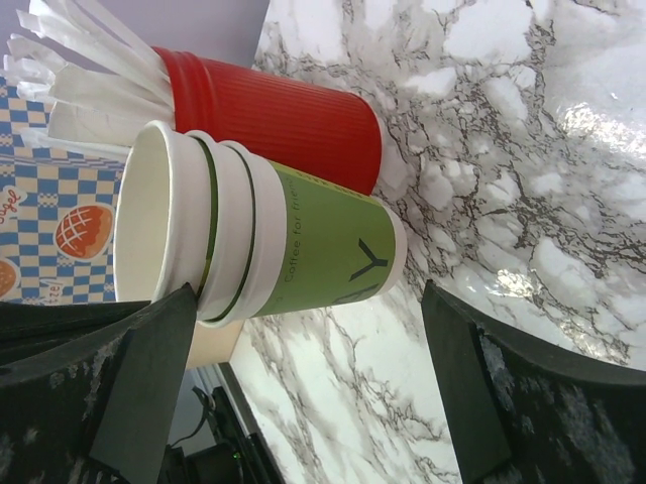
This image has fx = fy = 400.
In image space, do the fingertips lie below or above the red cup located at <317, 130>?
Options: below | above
below

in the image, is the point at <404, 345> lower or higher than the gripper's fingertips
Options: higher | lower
lower

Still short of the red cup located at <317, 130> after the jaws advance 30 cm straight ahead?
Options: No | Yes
No

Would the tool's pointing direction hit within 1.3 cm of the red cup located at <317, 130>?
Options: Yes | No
No

